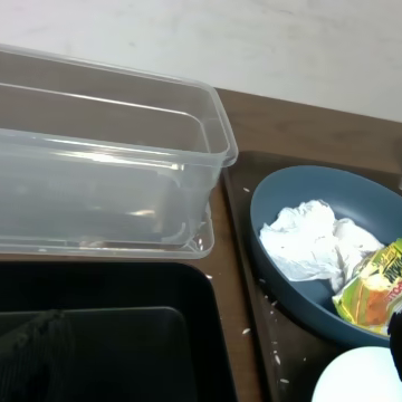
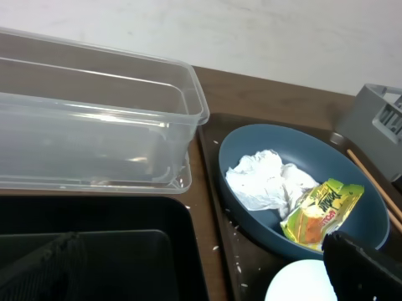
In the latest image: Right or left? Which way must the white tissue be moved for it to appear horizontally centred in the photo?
Left.

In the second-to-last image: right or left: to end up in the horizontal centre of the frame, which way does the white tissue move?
Left.

